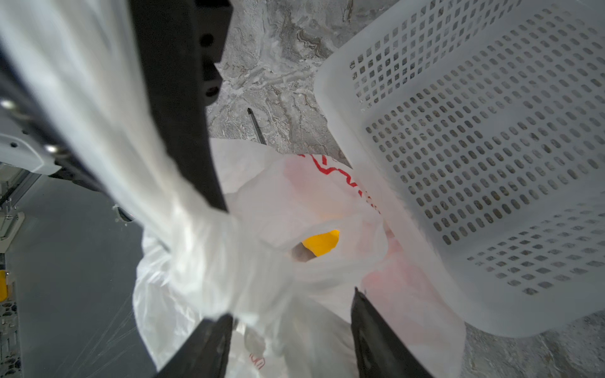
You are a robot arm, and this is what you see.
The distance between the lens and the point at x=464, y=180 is 0.252 m.
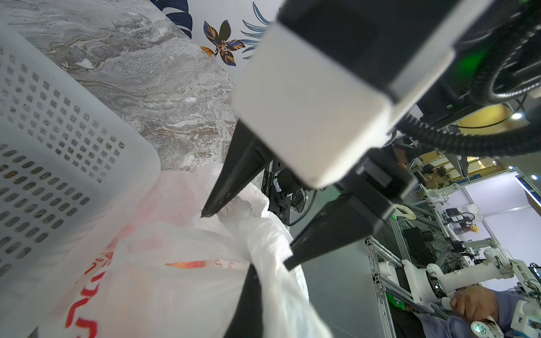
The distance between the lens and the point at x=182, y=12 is 0.571 m.
